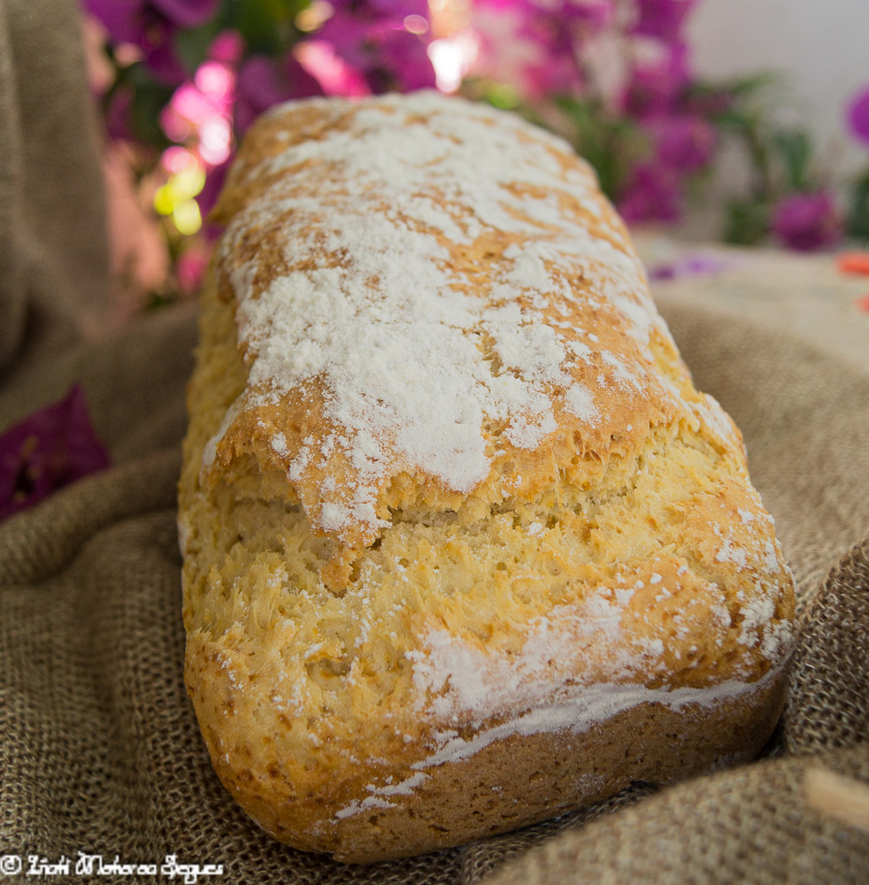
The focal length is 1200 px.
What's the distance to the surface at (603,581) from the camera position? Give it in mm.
270 mm.
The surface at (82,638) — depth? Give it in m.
0.321 m.
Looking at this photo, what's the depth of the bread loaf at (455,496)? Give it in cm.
27.5 cm.
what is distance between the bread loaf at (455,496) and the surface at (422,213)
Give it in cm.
8.0 cm.
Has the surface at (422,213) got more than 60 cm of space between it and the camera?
No.
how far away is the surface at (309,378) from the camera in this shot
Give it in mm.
282 mm.
